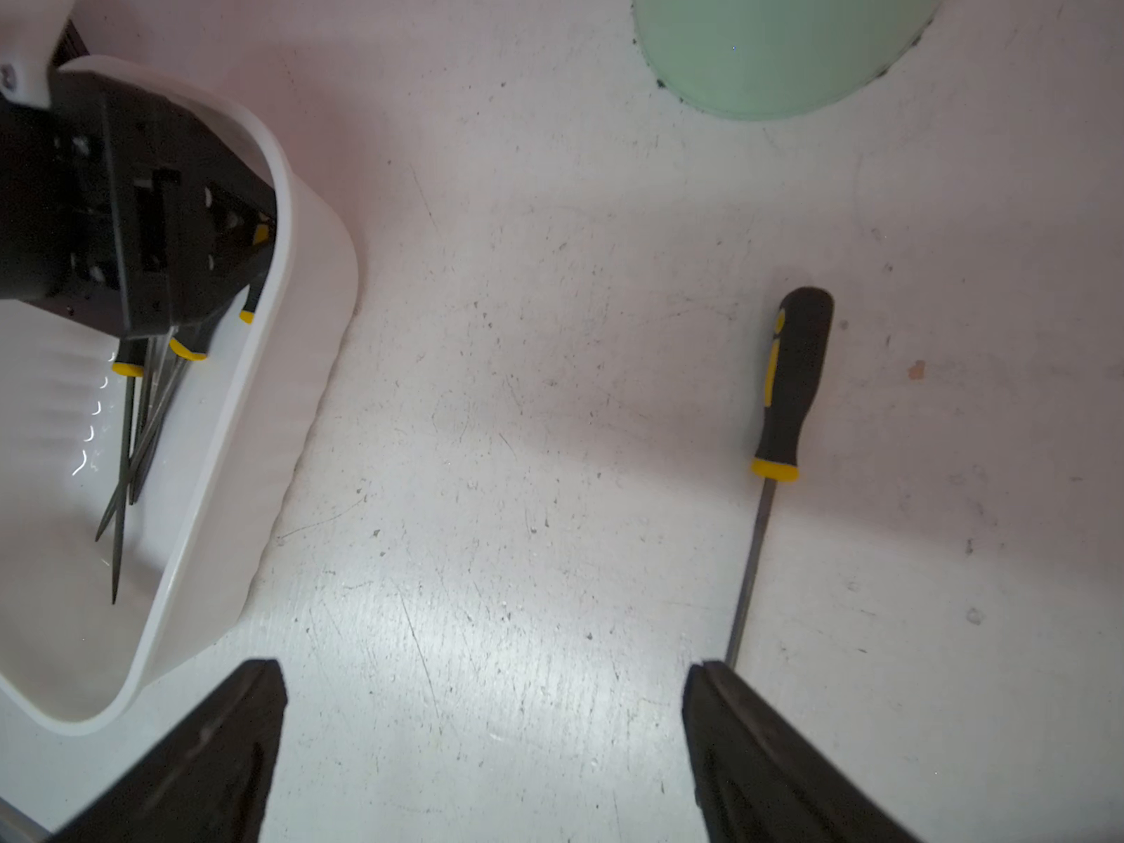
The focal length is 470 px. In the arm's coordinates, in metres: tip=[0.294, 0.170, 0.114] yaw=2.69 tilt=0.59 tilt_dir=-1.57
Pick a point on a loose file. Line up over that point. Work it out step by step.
Loose file: pixel (789, 380)
Where the gripper would land: (570, 569)
Gap right in the image ≈ 0.078 m
Gap up in the image ≈ 0.069 m
Image right, in the arm's axes = (cos(yaw), sin(yaw)) = (cos(2.69), sin(2.69)) = (-0.900, 0.436)
Image up, in the arm's axes = (-sin(yaw), cos(yaw)) = (-0.436, -0.900)
Move = gap right × image right + gap up × image up = 0.078 × (-0.900, 0.436) + 0.069 × (-0.436, -0.900) = (-0.100, -0.028) m
Goal = tip + move = (0.294, 0.170) + (-0.100, -0.028) = (0.194, 0.142) m
Distance to move = √((-0.100)² + (-0.028)²) = 0.104 m
Lined up already (within 0.02 m)? 0.104 ≥ 0.02, so no
